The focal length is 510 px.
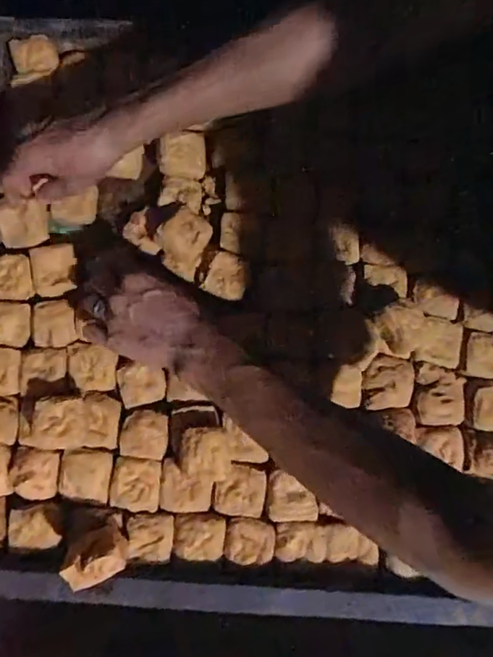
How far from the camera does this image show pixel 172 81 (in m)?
0.406

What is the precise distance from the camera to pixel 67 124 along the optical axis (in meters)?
0.426

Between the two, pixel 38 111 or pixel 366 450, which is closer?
pixel 366 450

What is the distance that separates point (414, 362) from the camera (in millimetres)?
531

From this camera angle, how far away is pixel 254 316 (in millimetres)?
533

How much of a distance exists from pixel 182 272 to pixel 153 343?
118 mm

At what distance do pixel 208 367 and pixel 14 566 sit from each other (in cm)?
26.1

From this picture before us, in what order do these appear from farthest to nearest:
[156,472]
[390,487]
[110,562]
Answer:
[156,472] → [110,562] → [390,487]

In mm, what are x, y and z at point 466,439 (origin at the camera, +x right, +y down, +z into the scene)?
(219, 108, 527)

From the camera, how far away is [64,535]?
50.2 centimetres

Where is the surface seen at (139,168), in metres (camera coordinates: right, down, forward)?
(-0.122, -0.183, 0.555)

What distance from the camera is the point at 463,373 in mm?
529

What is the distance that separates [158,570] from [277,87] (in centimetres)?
44.5

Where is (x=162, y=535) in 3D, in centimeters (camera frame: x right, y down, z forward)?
(-8.0, 19.4, 50.1)

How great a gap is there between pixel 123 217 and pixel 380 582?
1.487ft

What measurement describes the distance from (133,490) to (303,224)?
0.323 meters

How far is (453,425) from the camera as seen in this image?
52.0 cm

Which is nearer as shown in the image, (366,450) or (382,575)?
(366,450)

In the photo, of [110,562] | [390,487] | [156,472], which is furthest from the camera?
[156,472]

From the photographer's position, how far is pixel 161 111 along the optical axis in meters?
0.410

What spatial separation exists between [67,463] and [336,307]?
31.0cm

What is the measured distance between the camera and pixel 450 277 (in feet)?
1.771
